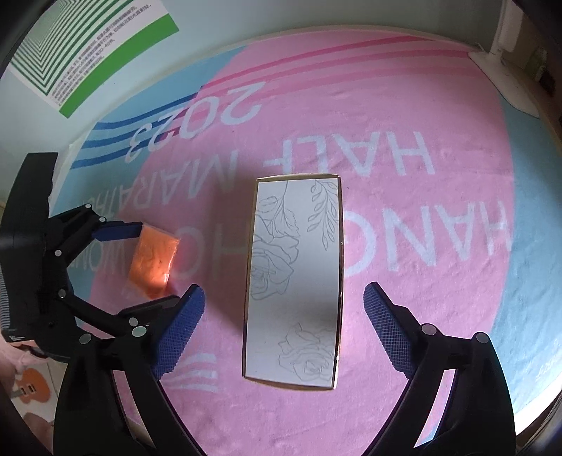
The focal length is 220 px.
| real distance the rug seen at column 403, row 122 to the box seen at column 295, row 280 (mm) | 177 |
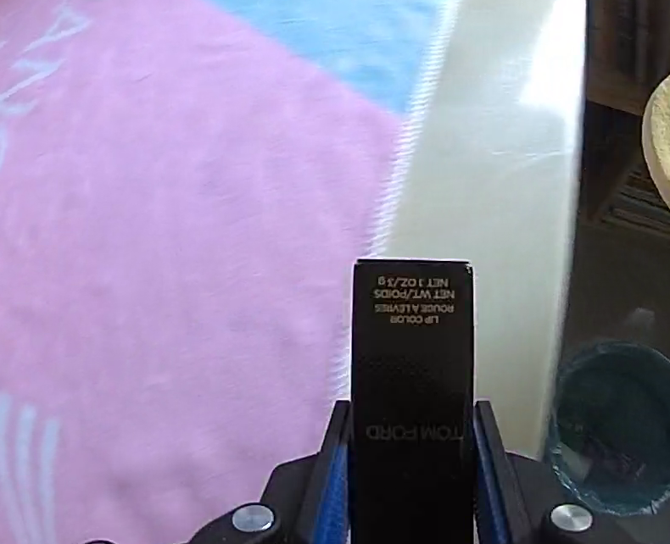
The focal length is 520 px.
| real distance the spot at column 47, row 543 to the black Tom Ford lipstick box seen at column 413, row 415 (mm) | 162 |
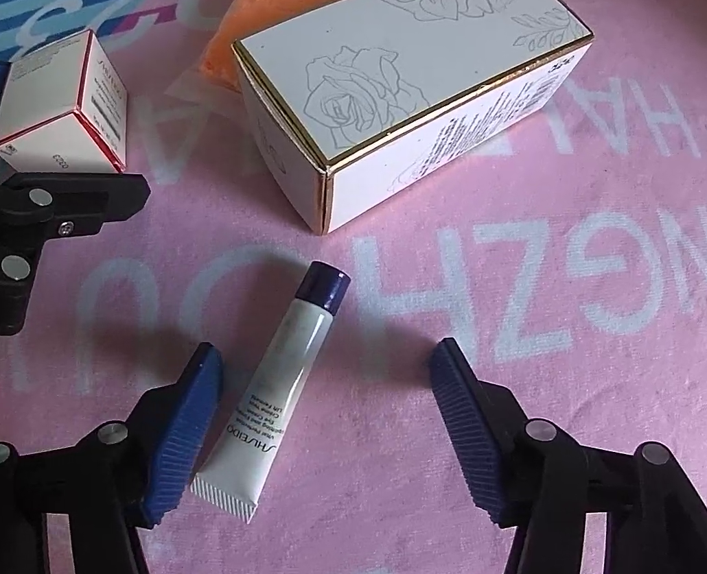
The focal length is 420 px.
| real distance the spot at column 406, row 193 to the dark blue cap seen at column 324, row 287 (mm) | 47 |
